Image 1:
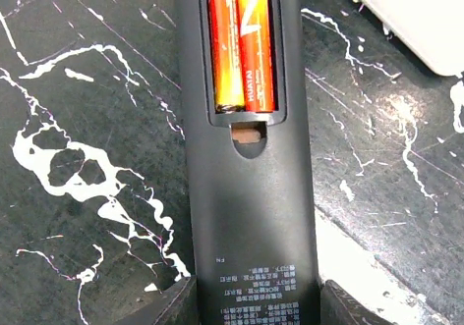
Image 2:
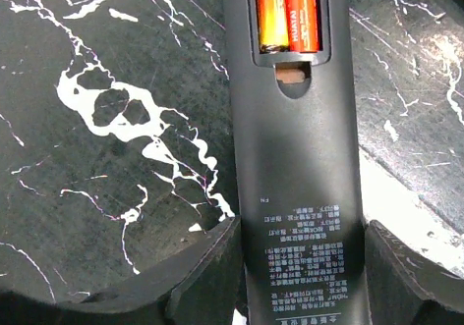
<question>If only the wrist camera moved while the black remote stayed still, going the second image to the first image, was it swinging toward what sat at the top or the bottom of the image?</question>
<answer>the top</answer>
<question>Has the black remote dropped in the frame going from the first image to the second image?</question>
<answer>no</answer>
